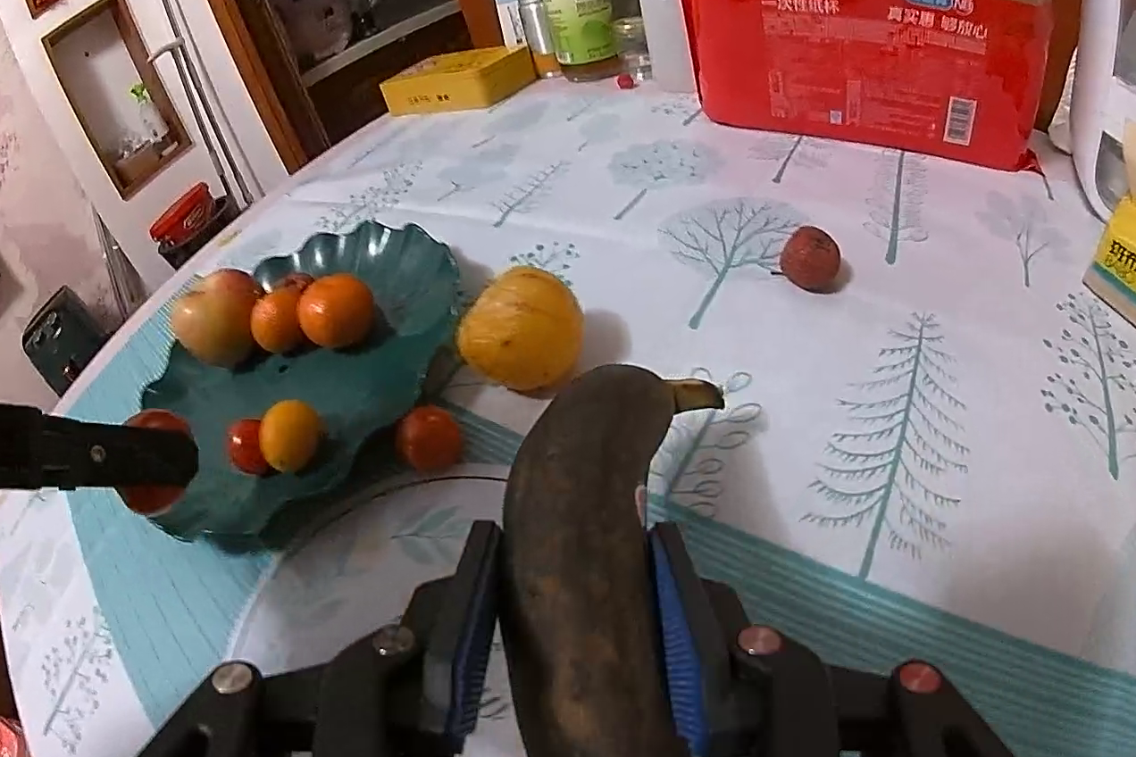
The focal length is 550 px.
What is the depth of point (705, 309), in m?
0.27
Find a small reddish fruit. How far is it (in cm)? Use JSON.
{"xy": [811, 258], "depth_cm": 24.4}
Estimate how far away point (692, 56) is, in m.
0.38
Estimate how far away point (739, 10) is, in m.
0.30
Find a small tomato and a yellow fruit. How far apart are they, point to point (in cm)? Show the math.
Small tomato: pixel (430, 438), depth ≈ 22.2 cm
Yellow fruit: pixel (521, 327), depth ≈ 22.0 cm
Difference in the image plane ≈ 6.0 cm
Depth difference = 22.2 − 22.0 = 0.2 cm
Total distance = √(difference in the image plane² + depth difference²) = √(6.0² + 0.2²) = 6.0 cm
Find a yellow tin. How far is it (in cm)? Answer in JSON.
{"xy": [456, 79], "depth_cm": 53.5}
